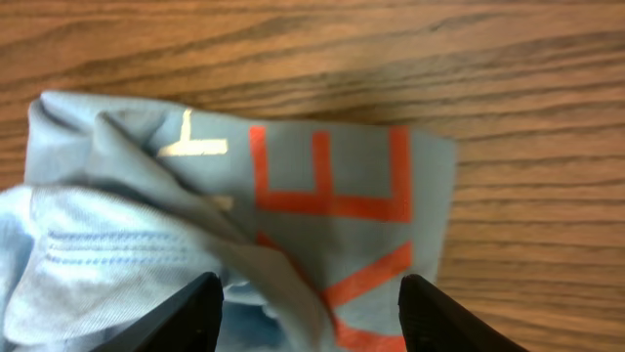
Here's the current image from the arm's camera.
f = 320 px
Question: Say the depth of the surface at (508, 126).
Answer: It's 4.9 inches away.

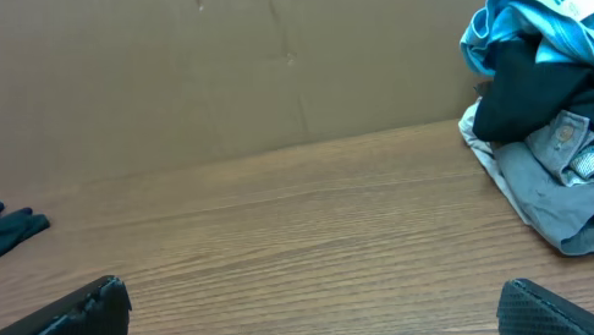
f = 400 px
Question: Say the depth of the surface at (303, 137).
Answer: It's 25.7 inches away.

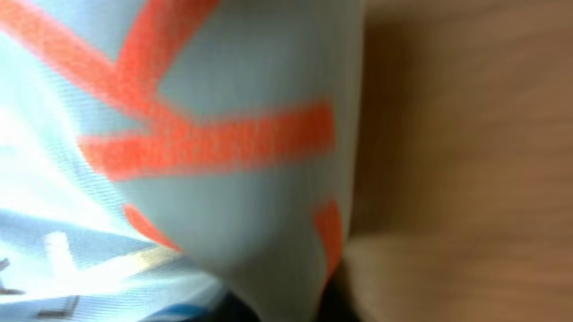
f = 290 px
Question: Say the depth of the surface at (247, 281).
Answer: It's 2.9 inches away.

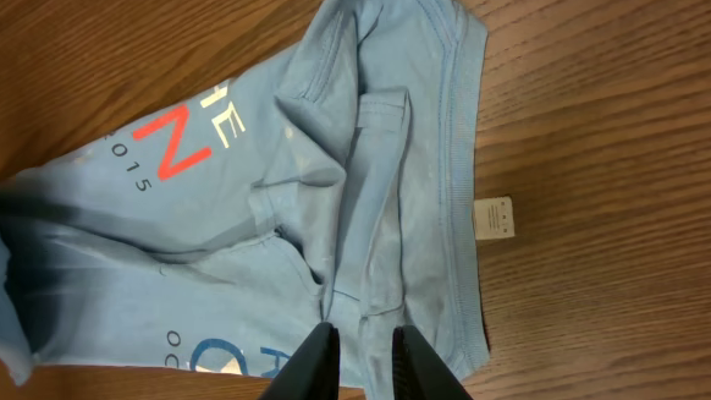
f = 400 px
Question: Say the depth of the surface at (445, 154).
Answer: It's 9.9 inches away.

